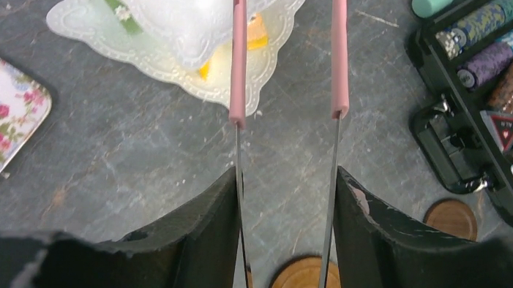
How far forward, along the gripper's axis, is the floral tray located at (12, 99) from the tips of the jaws? (in cm) -> Estimated 16.7 centimeters.
Robot, how far forward along the gripper's pointing direction is the white scalloped stand located at (81, 19) from your fingertips? (in cm) -> I'd say 24.3 centimeters.
Relative to the gripper, how far over to the left or right is the white scalloped stand located at (81, 19)? (in cm) -> About 23.0 centimeters to the left.
left/right distance from the fingertips to the floral tray located at (12, 99)
(in cm) -> 29.9 centimeters to the left to line up with the floral tray located at (12, 99).
